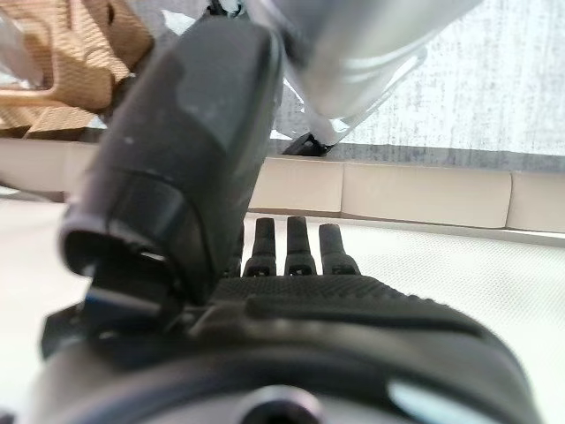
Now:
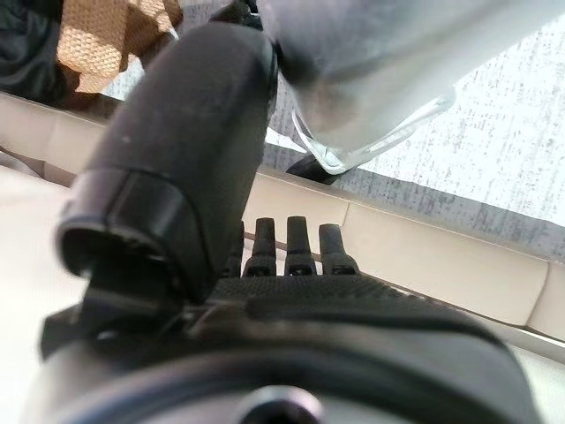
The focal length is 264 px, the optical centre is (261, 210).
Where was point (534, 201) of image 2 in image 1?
[491, 137]
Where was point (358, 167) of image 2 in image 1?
[340, 141]
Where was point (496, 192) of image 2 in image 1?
[458, 136]
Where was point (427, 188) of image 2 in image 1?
[401, 146]
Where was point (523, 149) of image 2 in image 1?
[471, 96]
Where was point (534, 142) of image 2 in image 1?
[480, 88]
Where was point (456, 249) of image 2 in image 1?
[438, 185]
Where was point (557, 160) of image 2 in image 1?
[501, 98]
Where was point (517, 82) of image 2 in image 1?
[455, 42]
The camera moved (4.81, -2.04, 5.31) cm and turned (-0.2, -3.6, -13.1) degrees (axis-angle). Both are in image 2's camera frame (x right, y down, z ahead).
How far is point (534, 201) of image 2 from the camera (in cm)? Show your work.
In image 1: (491, 137)
Lens distortion: small
Corrected for the turn = (491, 137) rotated by (0.2, 3.6, 13.1) degrees = (534, 191)
Disparity in y = 191 − 201 = -10 px
Pixels from centre = 191 − 210 = -19 px
Depth = (focal length × move down − pixels from centre × move ahead) ÷ disparity = (264 × (-2.04) − (-19) × 5.31) ÷ (-10) = (-538.56 − (-100.89)) ÷ (-10) = -437.67 ÷ (-10) = 43.8 cm
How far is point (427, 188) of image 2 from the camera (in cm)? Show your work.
In image 1: (401, 146)
Lens distortion: small
Corrected for the turn = (401, 146) rotated by (0.2, 3.6, 13.1) degrees = (435, 179)
Disparity in y = 179 − 188 = -9 px, too small to triangulate
Estimated depth ≈ 47.5 cm
